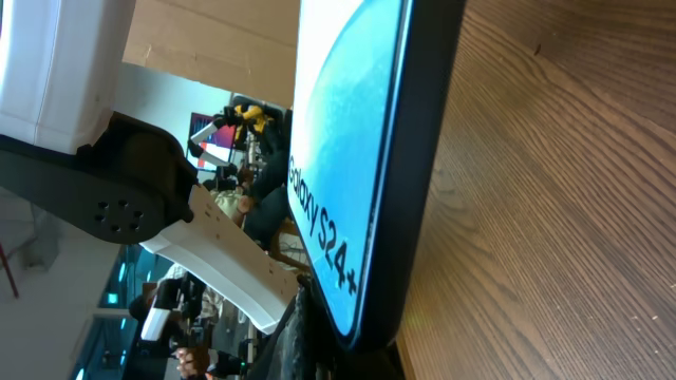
pixel (559, 321) vs pixel (262, 79) nearer: pixel (559, 321)
pixel (660, 242) depth value: 21.3 cm
pixel (305, 364) z-depth: 6.6 cm
pixel (491, 301) depth from viewpoint: 32.5 cm
pixel (23, 305) distance from viewpoint: 352.9 cm
depth at pixel (137, 98): 344.7 cm
